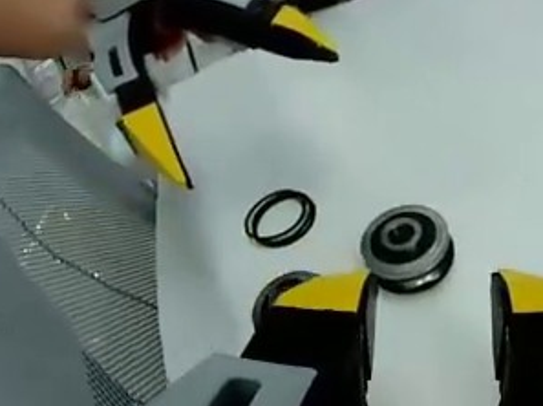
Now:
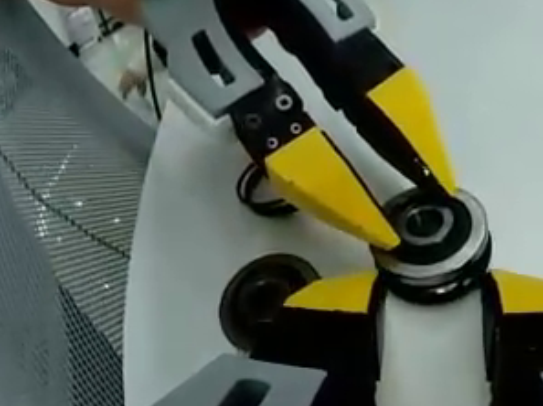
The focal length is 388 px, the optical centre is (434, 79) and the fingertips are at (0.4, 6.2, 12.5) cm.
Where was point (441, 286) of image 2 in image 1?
[419, 281]
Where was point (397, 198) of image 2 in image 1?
[381, 216]
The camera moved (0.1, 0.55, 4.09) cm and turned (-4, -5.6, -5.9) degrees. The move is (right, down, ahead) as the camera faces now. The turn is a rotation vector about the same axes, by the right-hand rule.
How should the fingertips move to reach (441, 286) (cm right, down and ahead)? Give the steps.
Match in image 1: (419, 281)
Lens distortion: large, but it has little effect on this depth
With the camera's turn undone = (419, 281) rotated by (4, 5.6, 5.9) degrees = (438, 247)
Shift in y = 247 - 286 = -39 px
Pixels from centre = 247 - 79 = 168 px
Depth = (focal length * move down - pixels from centre * move ahead) / shift = (388 * 0.55 - 168 * 4.09) / (-39) = (213.4 - 687.12) / (-39) = -473.72 / (-39) = 12.1 cm
Right of the camera ~ 0.2 cm
Down from the camera ~ 7.1 cm
Offset = (right, down, depth) - fingertips = (0.2, 7.1, 12.1) - (0.4, 6.2, 12.5) = (-0.2, 0.9, -0.4) cm
Between the fingers? maybe
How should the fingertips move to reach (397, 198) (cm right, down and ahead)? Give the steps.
Match in image 1: (381, 216)
Lens distortion: too large to triangulate
Depth ~ 13.7 cm
Right of the camera = (x - centre x) * depth / focal length = (397 - 434) * 13.7 / 388 = -1.3 cm
Down from the camera = (y - centre y) * depth / focal length = (198 - 79) * 13.7 / 388 = 4.2 cm
Offset = (right, down, depth) - fingertips = (-1.3, 4.2, 13.7) - (0.4, 6.2, 12.5) = (-1.7, -2.0, 1.2) cm
Between the fingers? no
